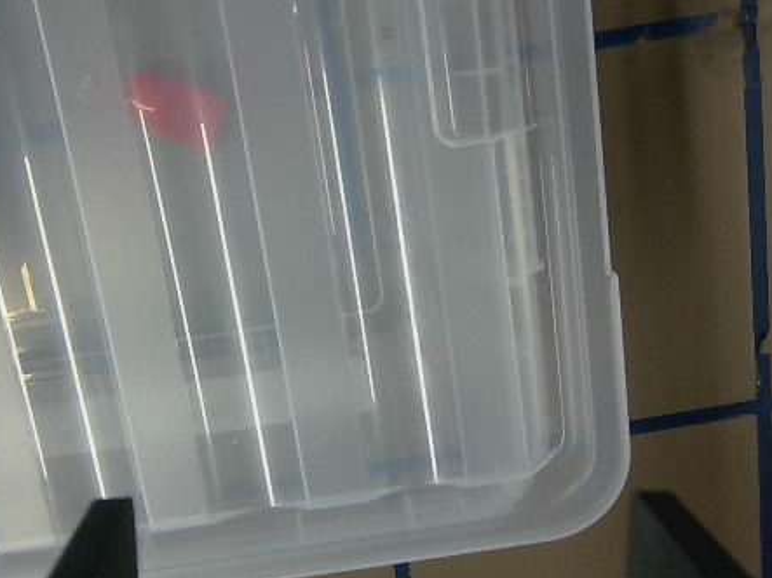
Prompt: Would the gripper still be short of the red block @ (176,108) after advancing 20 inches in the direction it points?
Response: No

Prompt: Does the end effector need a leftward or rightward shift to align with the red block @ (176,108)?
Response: left

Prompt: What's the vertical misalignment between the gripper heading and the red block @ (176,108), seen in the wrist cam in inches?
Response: up: 3.6

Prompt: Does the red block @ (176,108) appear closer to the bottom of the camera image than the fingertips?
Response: No

